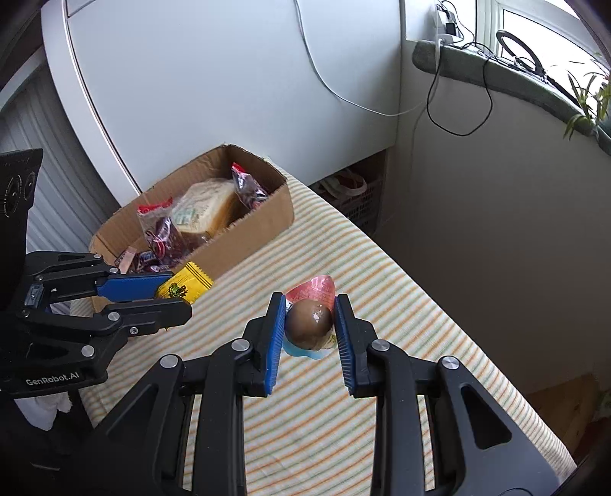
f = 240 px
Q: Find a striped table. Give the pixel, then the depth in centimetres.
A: (401, 324), 19.1 centimeters
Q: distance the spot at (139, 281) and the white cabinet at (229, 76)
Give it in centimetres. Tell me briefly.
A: Estimated: 31.5 centimeters.
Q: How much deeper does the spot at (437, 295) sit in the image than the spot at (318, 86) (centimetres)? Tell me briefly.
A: 34.4 centimeters farther.
